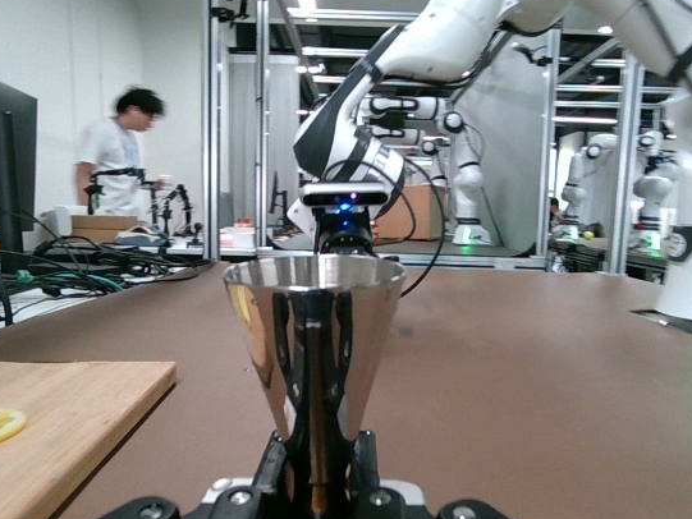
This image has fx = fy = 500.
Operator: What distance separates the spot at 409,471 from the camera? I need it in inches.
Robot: Approximately 11.7 inches.
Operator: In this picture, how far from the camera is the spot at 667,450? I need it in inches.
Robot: Approximately 12.9 inches.
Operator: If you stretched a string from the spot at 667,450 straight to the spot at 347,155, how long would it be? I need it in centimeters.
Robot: Approximately 47.2 centimeters.
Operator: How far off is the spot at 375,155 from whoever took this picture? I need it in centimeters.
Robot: Approximately 65.3 centimeters.
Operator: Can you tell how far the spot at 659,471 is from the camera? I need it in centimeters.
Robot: Approximately 30.0 centimeters.
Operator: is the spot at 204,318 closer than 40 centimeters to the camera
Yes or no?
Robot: No.
